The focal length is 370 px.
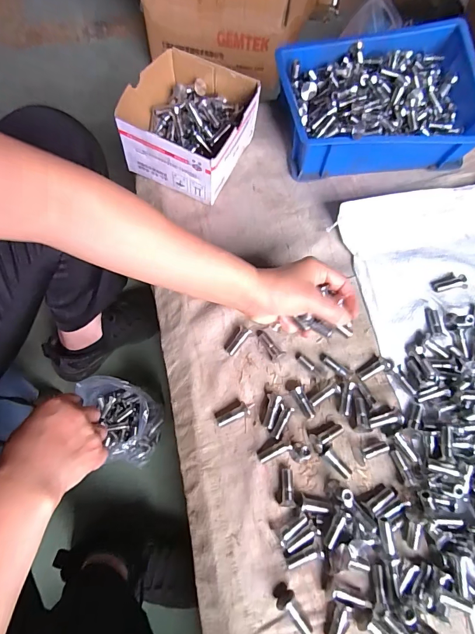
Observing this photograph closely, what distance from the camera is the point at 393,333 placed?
440mm

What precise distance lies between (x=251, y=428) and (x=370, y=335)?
0.179 m

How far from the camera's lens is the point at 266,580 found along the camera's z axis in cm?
34.3

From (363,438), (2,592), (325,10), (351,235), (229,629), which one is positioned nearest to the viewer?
(2,592)

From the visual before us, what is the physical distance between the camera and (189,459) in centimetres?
38.7

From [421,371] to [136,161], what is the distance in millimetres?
434

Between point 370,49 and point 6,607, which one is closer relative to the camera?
point 6,607

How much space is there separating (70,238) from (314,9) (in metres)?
1.146

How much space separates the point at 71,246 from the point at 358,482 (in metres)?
0.360

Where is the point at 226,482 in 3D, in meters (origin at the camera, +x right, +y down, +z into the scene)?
(-0.011, 0.167, 0.373)

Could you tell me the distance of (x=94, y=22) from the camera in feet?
3.684

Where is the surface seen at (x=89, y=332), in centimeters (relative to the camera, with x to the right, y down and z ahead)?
(-25.2, 2.6, 63.1)

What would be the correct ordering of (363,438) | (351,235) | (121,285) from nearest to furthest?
1. (363,438)
2. (351,235)
3. (121,285)

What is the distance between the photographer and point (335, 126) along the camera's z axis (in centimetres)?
45.8

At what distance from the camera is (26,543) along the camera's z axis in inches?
10.40

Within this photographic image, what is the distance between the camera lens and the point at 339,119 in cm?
46.0

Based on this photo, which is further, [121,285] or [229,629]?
[121,285]

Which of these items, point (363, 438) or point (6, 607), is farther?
point (363, 438)

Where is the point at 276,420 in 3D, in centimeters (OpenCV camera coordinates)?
(4.2, 10.9, 39.0)

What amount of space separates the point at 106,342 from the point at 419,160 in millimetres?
566

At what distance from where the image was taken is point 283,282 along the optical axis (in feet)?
1.181

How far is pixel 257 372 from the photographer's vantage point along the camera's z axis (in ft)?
1.370

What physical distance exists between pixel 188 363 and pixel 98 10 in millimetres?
1270
